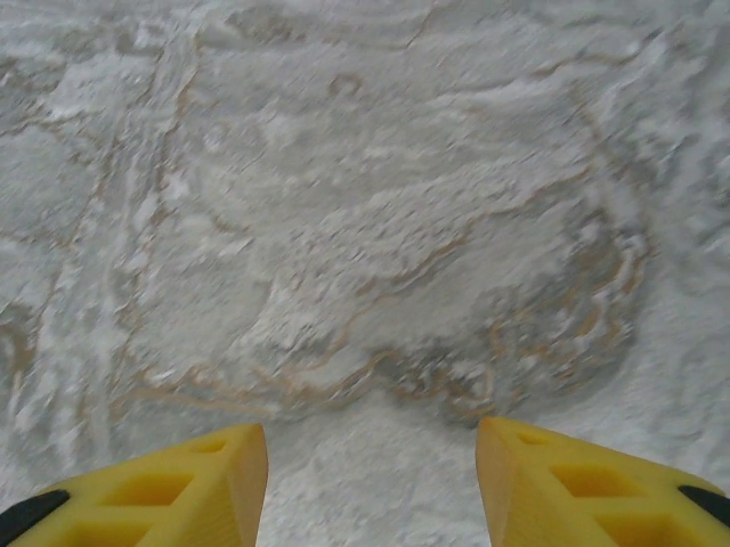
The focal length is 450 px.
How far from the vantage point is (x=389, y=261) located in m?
0.179

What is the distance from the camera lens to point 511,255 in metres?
0.175

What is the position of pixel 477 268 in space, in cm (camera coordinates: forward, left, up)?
(17.5, -4.3, 0.2)

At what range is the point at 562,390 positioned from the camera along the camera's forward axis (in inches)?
6.39

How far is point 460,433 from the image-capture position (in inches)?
6.40

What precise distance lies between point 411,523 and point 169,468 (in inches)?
4.48

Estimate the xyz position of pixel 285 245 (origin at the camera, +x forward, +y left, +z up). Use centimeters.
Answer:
(18.4, 3.3, 1.2)

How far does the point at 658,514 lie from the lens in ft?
0.190

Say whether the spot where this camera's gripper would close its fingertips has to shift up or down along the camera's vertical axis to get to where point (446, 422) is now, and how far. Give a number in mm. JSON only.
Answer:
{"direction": "down", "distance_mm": 19}

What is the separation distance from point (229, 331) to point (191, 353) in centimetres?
1.8

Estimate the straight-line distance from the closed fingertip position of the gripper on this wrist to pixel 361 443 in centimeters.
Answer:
7.7

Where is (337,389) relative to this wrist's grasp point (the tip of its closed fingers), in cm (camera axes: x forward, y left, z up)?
(7.7, 1.2, -0.9)

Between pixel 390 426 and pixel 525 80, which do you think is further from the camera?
pixel 525 80

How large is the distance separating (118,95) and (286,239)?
0.112 metres

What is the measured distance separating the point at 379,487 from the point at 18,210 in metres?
0.197

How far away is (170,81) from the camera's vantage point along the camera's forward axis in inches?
8.13

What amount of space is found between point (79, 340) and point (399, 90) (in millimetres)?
173

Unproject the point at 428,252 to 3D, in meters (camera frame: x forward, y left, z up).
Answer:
(0.178, -0.025, 0.009)

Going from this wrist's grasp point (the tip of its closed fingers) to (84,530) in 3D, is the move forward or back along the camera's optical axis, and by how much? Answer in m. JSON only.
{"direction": "back", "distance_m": 0.035}

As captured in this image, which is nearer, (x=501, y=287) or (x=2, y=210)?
(x=501, y=287)

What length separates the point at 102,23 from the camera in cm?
21.7

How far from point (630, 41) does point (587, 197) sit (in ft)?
0.246

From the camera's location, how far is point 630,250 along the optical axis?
0.560ft

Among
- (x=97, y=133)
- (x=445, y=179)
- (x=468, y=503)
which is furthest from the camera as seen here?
(x=97, y=133)

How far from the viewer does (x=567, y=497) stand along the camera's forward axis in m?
0.061

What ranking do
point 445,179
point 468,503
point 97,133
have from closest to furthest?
point 468,503
point 445,179
point 97,133
